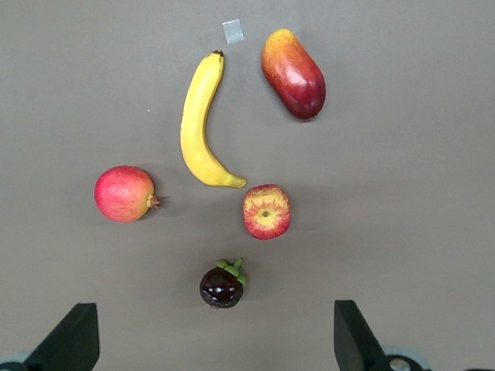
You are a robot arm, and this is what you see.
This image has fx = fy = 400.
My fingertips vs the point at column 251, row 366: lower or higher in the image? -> Higher
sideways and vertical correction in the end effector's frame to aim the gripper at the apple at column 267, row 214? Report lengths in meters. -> right 0.040, down 0.042
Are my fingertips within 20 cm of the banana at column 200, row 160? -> No
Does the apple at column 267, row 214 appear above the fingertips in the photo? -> Yes
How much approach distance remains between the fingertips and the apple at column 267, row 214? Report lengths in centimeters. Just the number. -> 36.3
